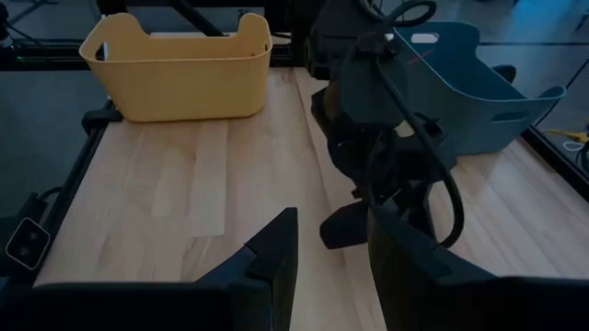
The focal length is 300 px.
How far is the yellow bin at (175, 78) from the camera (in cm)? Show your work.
Physical size ~ 24.7 cm
Edge pixels: (91, 68), (268, 68)
Apparent size = 268 - 91 = 177 px
Depth = focal length * physical size / apparent size = 300 * 24.7 / 177 = 41.9 cm
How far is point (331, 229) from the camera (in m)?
0.28
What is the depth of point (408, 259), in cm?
6.8
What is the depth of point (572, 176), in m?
0.47
